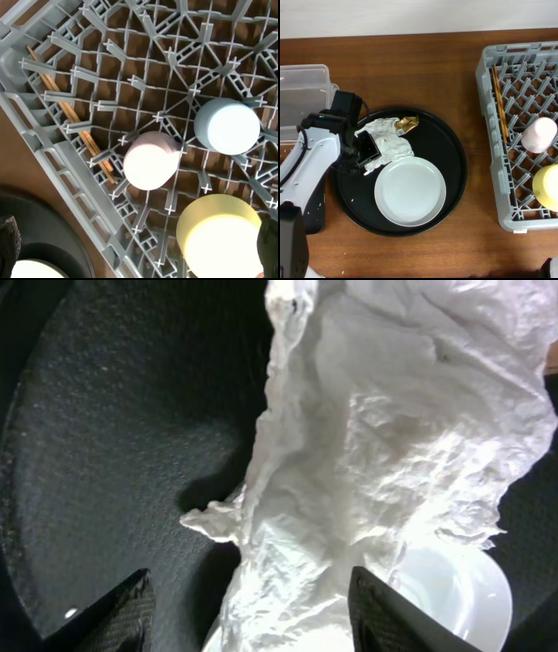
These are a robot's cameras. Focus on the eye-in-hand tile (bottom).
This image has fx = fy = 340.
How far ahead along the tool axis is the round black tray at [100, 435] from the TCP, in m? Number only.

0.050

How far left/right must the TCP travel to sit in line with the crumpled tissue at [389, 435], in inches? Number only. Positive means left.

-1.4

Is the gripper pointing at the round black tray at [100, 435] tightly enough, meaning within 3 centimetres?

nope

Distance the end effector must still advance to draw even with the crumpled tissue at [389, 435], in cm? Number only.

1.0

